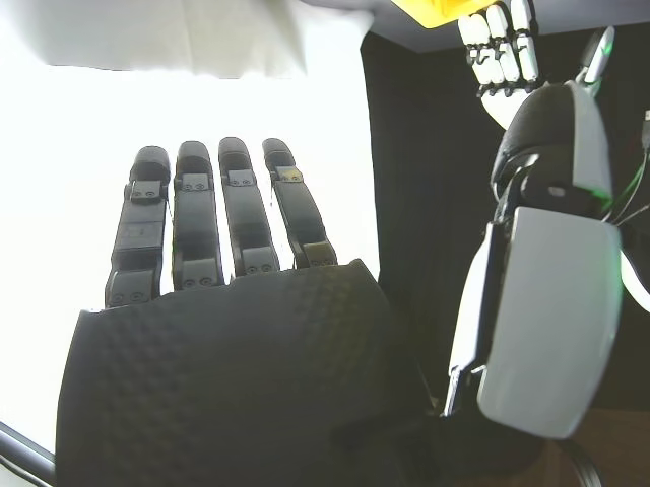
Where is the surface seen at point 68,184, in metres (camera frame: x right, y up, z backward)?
(-0.287, 0.086, -0.345)

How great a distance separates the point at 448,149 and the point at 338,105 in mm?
295

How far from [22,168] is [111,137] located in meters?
0.094

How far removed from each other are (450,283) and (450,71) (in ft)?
1.534

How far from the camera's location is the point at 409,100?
2.230ft

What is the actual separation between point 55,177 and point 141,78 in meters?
0.151

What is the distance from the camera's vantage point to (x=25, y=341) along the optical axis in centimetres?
32.7

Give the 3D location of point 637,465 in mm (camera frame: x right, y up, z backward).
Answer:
(848, -558, -811)

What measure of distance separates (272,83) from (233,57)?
6.9 centimetres

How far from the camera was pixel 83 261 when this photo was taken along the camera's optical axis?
0.359 meters

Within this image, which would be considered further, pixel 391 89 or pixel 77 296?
pixel 391 89

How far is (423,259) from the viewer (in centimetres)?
78.8

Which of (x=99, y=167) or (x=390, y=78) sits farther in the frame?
(x=390, y=78)

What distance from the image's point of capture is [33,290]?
334mm

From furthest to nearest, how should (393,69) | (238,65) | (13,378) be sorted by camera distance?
(393,69) → (238,65) → (13,378)

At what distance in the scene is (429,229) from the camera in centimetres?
76.7

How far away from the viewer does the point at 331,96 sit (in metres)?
0.551

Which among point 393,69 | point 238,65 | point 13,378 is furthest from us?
point 393,69

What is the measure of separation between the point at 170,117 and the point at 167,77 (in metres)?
0.047

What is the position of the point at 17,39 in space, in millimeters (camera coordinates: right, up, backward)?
(-308, 221, -294)

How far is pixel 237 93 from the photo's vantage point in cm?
45.5

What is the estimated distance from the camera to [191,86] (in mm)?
412

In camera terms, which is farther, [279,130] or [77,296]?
[279,130]
